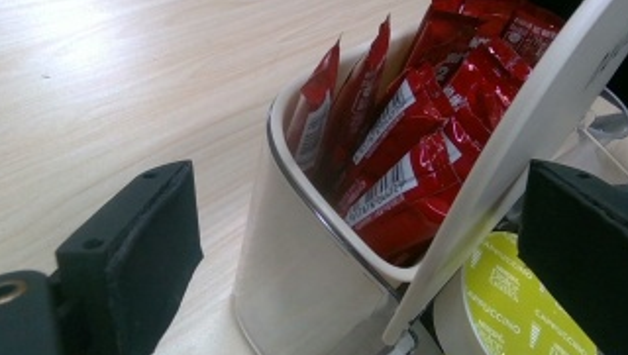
### From the camera, how far is the capsule at (x=515, y=324), in centimetres? Use a full sentence.
Along the camera's viewing axis, the capsule at (x=515, y=324) is 13.4 centimeters out.

### Pixel (x=169, y=36) or pixel (x=140, y=110), farther from camera? Use a full sentence.
In this photo, of pixel (x=169, y=36) and pixel (x=140, y=110), the more distant one is pixel (x=169, y=36).

### delta depth pixel (x=71, y=202) vs pixel (x=413, y=81), in centimetres? Use a full sentence.
Compared with pixel (x=413, y=81), pixel (x=71, y=202) is farther from the lens by 10.6 centimeters.

### Would pixel (x=405, y=301) be farther from the viewpoint than pixel (x=420, y=340)?
No

### In the actual world, the capsule at (x=515, y=324) is how far from pixel (x=413, y=81), in centimetres? Use a full sentence.
The distance separating the capsule at (x=515, y=324) and pixel (x=413, y=81) is roughly 8.3 centimeters.

### How far off is pixel (x=101, y=73) from whoever took this picture, in centimetres? Use a full sentence.
Looking through the camera, pixel (x=101, y=73) is about 30.9 centimeters away.

